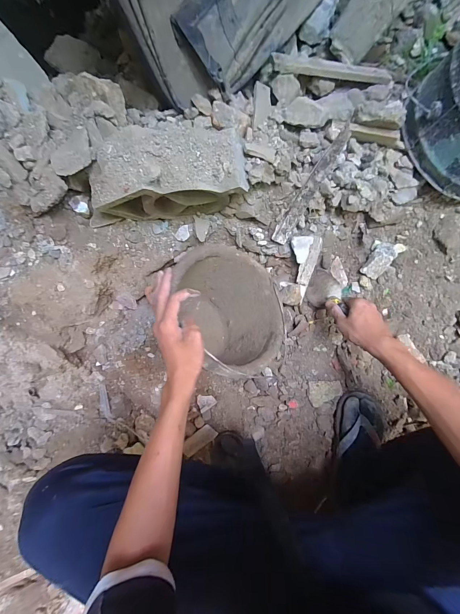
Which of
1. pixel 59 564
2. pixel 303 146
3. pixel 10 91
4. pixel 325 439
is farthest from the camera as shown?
pixel 325 439

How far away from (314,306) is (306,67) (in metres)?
0.508

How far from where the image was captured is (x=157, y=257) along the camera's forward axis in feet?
2.053

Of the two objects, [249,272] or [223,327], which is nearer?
[249,272]

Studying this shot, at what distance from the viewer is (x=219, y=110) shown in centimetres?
54.0

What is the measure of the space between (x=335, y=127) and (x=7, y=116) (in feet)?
1.891

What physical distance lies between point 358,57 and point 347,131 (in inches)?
10.03

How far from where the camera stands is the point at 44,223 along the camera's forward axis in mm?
515

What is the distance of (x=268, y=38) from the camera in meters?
0.568

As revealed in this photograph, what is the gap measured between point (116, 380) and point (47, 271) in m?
0.292

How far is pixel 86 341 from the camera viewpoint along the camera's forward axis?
62.3cm

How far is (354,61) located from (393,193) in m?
0.323

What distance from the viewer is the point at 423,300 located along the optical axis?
648 millimetres

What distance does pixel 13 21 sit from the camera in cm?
54.7

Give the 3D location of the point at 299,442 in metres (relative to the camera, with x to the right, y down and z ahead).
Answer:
(0.154, 0.303, 0.616)

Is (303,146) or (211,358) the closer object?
(211,358)

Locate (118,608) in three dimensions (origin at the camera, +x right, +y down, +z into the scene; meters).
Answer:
(-0.094, 0.253, 0.231)

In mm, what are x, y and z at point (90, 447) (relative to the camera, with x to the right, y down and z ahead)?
(-321, 323, 634)

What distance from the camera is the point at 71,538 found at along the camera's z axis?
12.56 inches

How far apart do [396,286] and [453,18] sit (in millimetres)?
627

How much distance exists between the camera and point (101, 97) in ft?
1.661

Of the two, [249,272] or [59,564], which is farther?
[249,272]

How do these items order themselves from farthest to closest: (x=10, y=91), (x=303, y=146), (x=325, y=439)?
(x=325, y=439)
(x=303, y=146)
(x=10, y=91)
